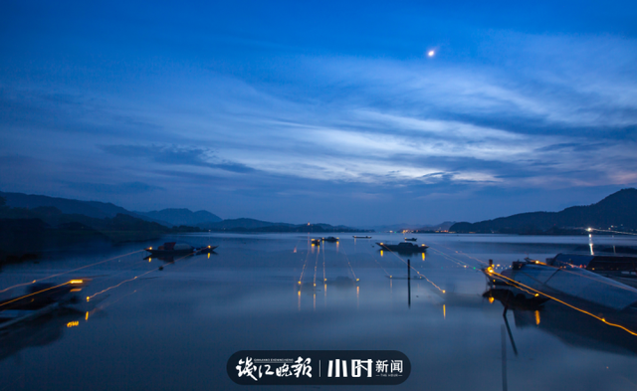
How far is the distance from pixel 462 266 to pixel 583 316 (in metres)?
37.7

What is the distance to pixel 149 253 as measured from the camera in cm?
7356

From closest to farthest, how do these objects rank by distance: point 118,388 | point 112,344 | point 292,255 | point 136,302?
point 118,388 → point 112,344 → point 136,302 → point 292,255

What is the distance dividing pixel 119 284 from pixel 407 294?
1050 inches

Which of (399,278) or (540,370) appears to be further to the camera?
(399,278)

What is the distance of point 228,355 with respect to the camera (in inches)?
518

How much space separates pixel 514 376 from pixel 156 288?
28.0m

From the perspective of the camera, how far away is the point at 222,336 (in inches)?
608

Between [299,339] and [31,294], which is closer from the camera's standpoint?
[299,339]

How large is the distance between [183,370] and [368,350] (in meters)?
7.03

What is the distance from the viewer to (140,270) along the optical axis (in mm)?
44844

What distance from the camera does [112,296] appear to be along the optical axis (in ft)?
82.1

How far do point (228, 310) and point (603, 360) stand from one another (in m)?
18.3

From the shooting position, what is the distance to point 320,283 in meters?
32.2

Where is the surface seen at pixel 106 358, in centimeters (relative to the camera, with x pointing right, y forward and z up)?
(-811, 1270, -623)

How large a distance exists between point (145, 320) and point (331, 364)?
12.1 metres

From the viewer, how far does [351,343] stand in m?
14.4

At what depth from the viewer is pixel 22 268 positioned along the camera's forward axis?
4916 centimetres

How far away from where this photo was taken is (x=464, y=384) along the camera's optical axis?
1069 cm

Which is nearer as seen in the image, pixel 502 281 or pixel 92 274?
pixel 502 281

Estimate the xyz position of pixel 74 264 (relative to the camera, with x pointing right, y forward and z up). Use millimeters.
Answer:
(-39268, 53500, -11037)

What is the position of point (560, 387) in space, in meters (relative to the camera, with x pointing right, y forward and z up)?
(7.70, 10.57, -6.10)

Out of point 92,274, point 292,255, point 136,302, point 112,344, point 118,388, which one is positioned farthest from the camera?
point 292,255
